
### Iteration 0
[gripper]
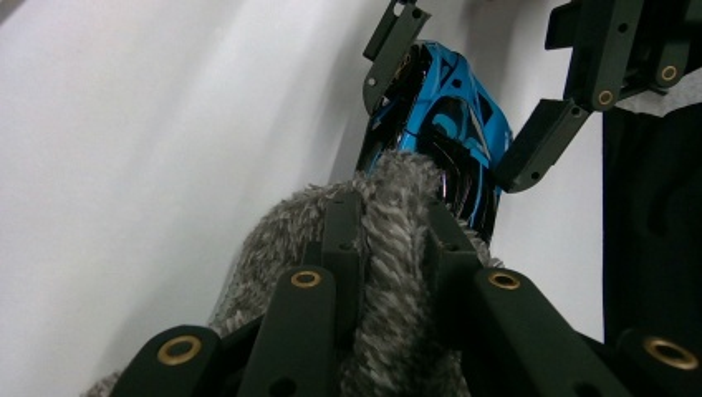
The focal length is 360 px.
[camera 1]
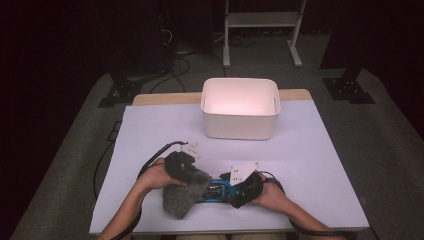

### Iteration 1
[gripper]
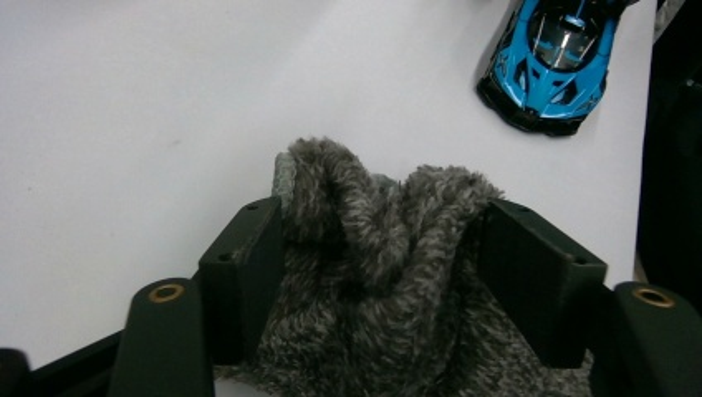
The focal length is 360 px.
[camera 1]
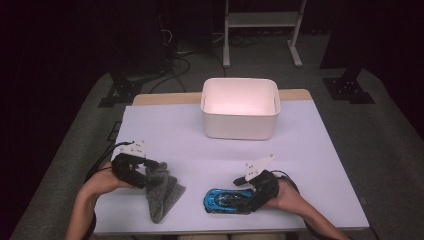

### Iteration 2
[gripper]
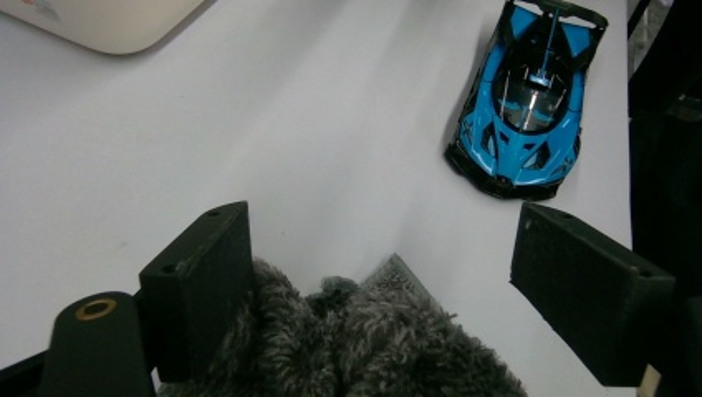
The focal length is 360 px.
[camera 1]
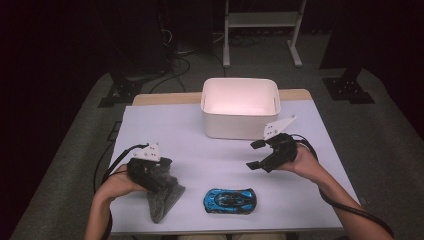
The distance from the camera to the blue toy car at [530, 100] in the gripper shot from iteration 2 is 21.0 cm.
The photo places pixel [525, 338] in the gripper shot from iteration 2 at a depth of 17.3 cm.
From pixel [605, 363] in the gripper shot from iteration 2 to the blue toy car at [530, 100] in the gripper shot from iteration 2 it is 17.6 cm.
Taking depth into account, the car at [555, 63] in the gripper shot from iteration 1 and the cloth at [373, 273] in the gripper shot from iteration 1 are 20.0 cm apart.
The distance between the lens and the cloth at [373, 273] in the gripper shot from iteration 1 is 8.9 cm.
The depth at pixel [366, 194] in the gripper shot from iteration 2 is 20.5 cm.
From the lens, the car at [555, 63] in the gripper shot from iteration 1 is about 21.5 cm away.
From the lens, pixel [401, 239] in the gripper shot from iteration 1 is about 9.2 cm away.
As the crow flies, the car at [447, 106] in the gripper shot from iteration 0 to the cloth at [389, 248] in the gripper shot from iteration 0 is 8.8 cm.
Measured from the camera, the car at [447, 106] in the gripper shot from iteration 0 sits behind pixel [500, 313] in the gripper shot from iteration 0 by 8.6 cm.
